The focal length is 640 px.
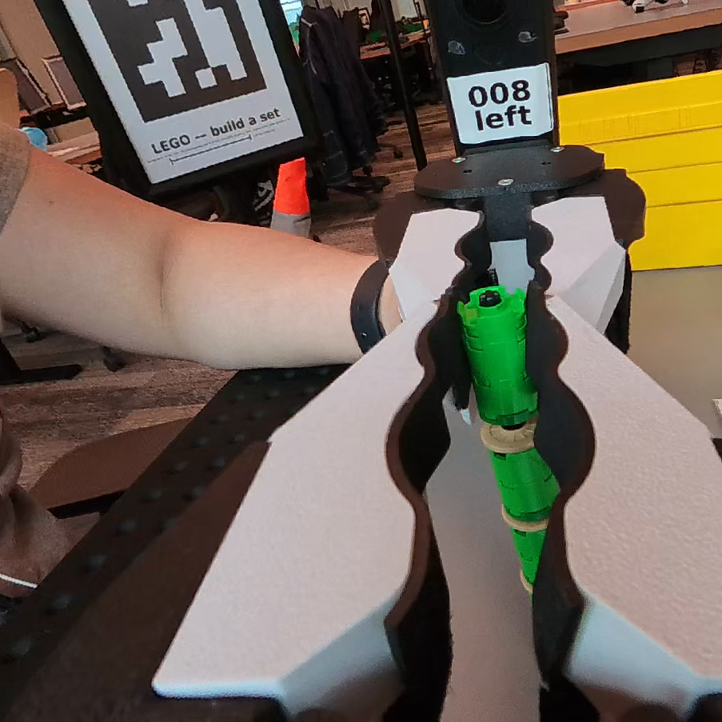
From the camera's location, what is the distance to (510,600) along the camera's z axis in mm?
235

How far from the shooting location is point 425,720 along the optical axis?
0.669 ft

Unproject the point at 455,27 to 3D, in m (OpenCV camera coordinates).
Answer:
(0.036, -0.119, 0.231)

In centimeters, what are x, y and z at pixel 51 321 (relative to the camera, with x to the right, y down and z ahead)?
(-17.5, -2.2, 43.2)

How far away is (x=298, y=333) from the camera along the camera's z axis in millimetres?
389

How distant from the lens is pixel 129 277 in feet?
1.386

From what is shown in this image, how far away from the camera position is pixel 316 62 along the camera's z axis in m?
3.138

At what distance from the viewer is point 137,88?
809 mm

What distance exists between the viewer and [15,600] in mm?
335

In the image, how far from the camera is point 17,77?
188.43 inches

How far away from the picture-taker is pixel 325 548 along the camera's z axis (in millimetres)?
80
